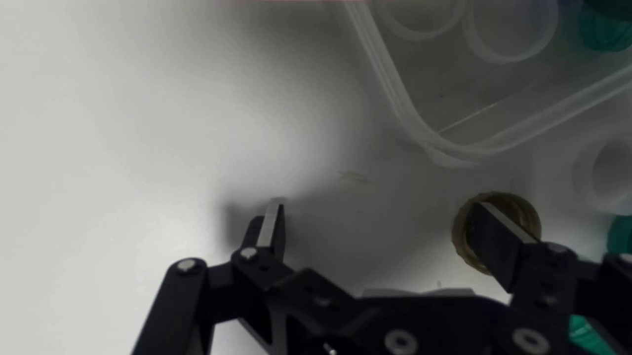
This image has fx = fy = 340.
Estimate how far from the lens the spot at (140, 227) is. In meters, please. 0.152 meters
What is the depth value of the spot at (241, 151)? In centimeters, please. 15.4 centimeters
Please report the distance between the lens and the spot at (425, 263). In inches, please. 6.5 inches
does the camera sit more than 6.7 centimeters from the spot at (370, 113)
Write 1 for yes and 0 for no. 1
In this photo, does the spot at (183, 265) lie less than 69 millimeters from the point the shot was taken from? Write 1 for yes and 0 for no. 0
